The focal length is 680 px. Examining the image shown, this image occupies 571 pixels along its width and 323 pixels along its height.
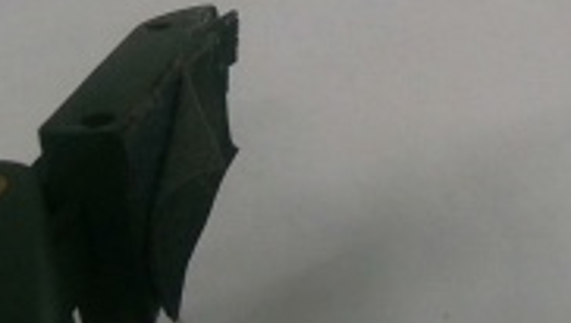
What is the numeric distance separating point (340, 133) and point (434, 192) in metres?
0.024

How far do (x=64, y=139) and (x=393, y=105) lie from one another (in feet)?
0.292

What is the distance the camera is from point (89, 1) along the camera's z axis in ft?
0.531

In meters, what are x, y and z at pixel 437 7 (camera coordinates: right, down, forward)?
(0.039, -0.039, 0.168)

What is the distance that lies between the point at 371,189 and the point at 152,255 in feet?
0.212

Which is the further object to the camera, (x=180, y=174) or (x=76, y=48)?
(x=76, y=48)

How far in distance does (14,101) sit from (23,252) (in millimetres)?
87

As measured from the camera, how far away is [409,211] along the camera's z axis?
13.6cm

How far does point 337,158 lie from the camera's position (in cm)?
14.2

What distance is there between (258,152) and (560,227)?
0.064 meters

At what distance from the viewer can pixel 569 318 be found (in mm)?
125

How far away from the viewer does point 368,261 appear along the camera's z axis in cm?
13.0

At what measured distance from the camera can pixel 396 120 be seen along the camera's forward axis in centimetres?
14.8

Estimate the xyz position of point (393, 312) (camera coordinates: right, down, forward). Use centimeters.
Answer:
(2.0, 2.7, 12.5)

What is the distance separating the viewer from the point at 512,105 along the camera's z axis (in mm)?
152

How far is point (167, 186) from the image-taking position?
0.086 m

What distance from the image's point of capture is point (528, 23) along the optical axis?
16.6cm

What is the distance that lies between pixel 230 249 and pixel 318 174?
0.023 metres

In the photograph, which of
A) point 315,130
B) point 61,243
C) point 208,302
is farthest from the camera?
point 315,130

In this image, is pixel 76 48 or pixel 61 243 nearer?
pixel 61 243

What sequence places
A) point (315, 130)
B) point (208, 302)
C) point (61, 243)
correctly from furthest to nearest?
point (315, 130), point (208, 302), point (61, 243)

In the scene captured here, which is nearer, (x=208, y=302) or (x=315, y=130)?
(x=208, y=302)

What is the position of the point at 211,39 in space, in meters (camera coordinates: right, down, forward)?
(-0.010, -0.018, 0.099)
